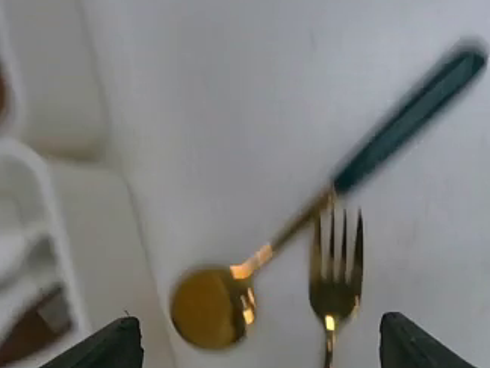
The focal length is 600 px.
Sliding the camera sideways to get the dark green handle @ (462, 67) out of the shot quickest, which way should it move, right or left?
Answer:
Left
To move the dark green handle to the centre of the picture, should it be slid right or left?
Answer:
Left
